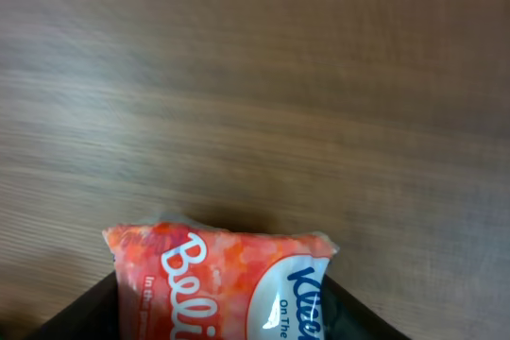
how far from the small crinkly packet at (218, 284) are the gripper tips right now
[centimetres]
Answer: 1.8
